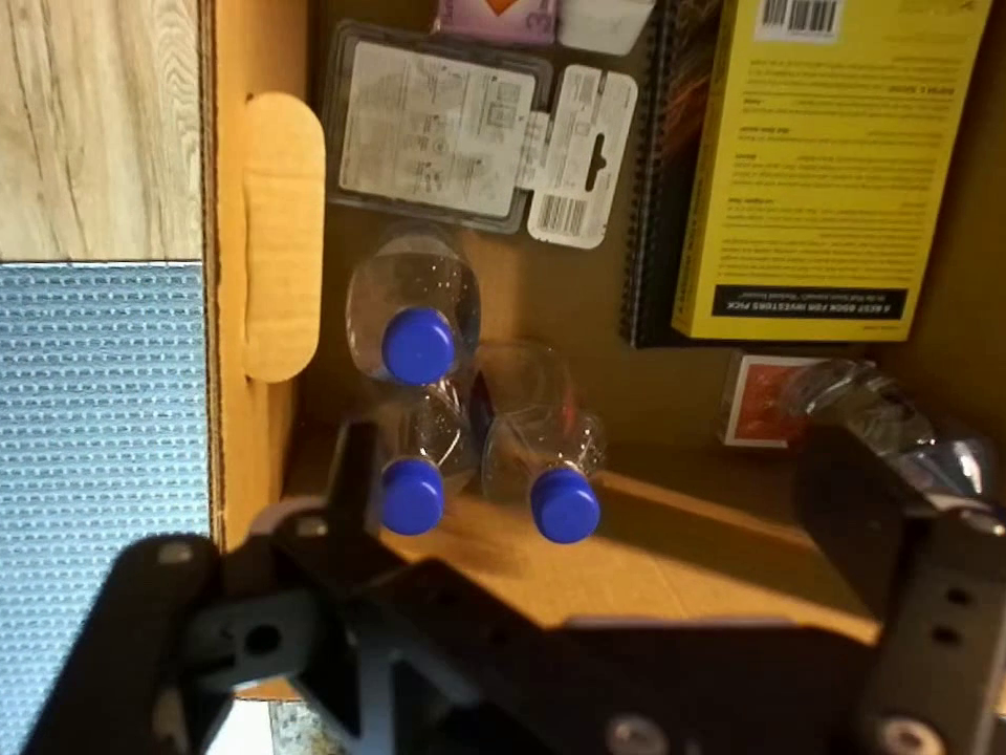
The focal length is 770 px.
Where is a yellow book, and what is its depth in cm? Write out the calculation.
Pixel: (822, 178)
Edges: (701, 145), (944, 187)
Size in pixels = √((944 - 701)² + (187 - 145)²) = 247 px
Actual size ≈ 14.4 cm
Distance = focal length · actual size / size in pixels = 770 · 14.4 / 247 = 44.9 cm
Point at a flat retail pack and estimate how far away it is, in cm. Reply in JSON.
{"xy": [440, 127], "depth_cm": 43.7}
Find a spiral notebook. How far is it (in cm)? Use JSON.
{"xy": [653, 209], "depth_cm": 47.7}
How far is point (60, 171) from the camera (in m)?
1.24
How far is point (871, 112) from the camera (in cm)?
43.3
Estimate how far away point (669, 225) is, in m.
0.48
